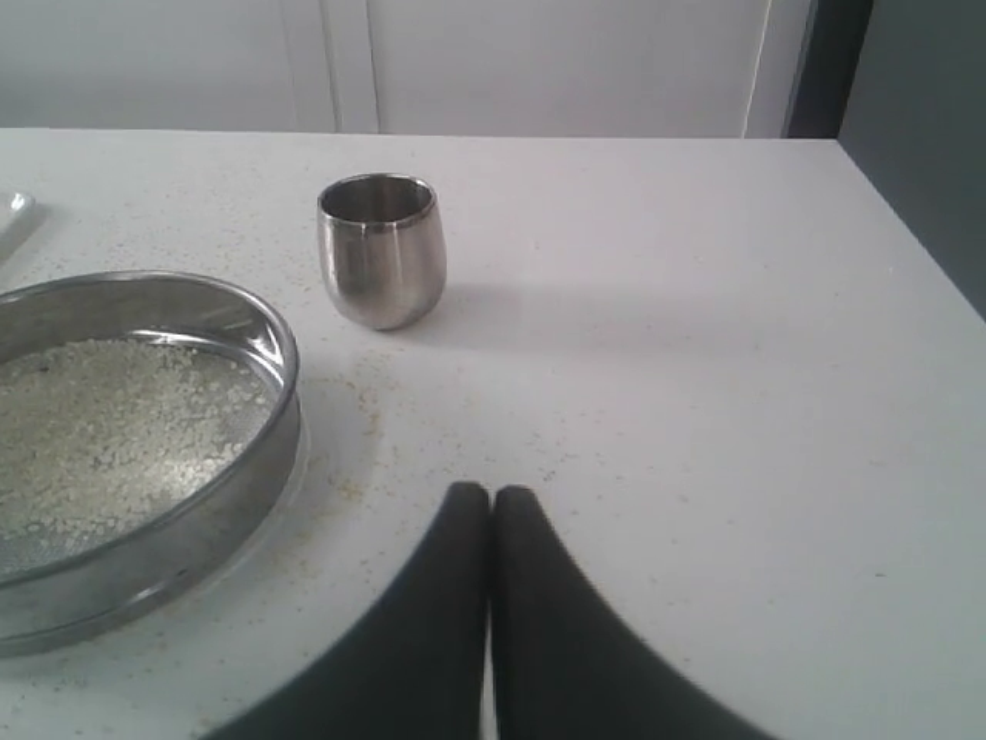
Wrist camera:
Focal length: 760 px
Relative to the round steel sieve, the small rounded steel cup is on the right in the image.
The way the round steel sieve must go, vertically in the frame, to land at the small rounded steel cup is up.
